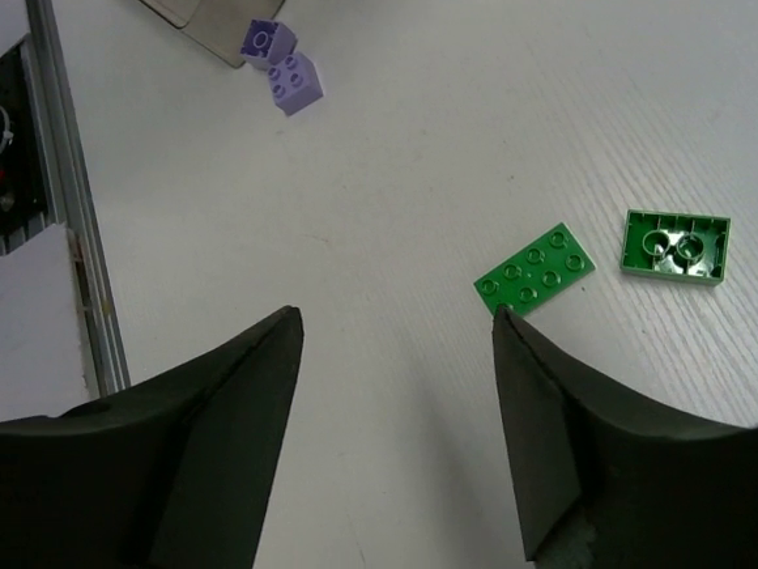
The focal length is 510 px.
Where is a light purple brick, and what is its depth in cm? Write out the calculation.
Location: (294, 81)
Opposite edges: (282, 60), (305, 106)
Apparent span = √((305 - 282)² + (106 - 60)²) = 51 px
Real span ≈ 3.6 cm
Depth = focal length × real span / apparent span = 510 × 3.6 / 51 = 36.0 cm
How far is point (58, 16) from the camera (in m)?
0.543
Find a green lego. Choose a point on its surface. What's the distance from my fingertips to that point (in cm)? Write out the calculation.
Where the fingertips would meet: pixel (396, 320), depth ≈ 14.9 cm
Green lego: pixel (553, 262), depth ≈ 29.0 cm
Forward = object depth - fingertip depth = 29.0 - 14.9 = 14.1 cm
Right of the fingertips ≈ 8.3 cm
Down from the fingertips ≈ -1.7 cm
Distance = √(forward² + right² + down²) = √(14.1² + 8.3² + (-1.7)²) = 16.4 cm
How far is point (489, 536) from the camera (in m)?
0.288
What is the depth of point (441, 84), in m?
0.348
